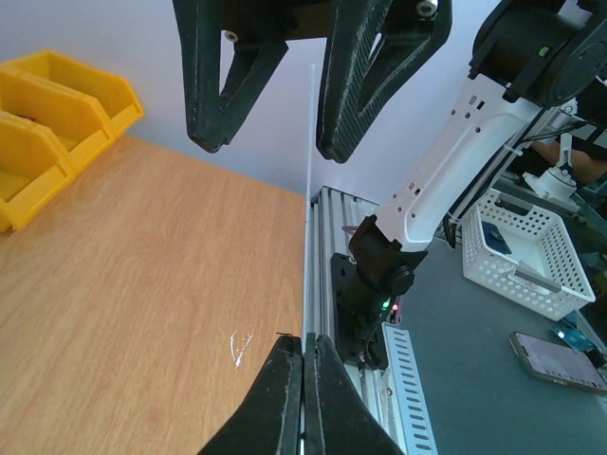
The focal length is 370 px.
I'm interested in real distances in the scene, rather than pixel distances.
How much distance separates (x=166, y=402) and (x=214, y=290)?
0.152 metres

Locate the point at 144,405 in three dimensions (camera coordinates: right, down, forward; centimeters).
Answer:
(-14.6, 16.9, 34.4)

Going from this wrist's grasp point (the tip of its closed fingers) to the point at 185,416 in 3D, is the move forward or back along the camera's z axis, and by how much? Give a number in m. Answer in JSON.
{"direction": "forward", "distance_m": 0.255}

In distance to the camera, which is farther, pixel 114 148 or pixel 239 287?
pixel 114 148

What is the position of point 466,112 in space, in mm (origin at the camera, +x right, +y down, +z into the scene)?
(164, -111, 365)

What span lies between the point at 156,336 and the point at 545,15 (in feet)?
1.578

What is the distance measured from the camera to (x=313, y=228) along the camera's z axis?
67.1 cm

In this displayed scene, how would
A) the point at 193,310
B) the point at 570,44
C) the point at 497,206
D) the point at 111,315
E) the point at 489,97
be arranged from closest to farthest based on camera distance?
the point at 570,44 < the point at 489,97 < the point at 111,315 < the point at 193,310 < the point at 497,206

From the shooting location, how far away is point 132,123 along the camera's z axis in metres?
0.653

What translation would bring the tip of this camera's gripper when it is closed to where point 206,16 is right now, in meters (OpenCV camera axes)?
(-0.032, -0.104, 0.028)

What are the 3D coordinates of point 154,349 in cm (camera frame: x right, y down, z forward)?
(-15.4, 13.1, 38.9)

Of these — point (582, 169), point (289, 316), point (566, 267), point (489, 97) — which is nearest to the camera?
point (489, 97)

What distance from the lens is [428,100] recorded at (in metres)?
0.677

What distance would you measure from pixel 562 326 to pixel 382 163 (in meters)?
0.460

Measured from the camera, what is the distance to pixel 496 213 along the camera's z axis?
0.872m

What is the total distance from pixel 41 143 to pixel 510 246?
0.892 metres

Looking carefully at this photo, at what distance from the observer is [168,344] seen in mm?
398

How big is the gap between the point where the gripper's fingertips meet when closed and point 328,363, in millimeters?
21

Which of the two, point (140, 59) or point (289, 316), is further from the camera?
point (140, 59)

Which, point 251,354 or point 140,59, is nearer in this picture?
point 251,354

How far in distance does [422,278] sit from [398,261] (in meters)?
0.250

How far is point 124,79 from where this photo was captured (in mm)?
662

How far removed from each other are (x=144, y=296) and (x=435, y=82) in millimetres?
584

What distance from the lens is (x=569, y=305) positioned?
2.168ft

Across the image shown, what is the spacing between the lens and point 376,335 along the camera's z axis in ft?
1.660

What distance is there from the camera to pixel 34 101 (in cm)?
55.8

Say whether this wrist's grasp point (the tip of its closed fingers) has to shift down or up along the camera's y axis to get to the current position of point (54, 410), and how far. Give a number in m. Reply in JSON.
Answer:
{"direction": "down", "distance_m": 0.126}
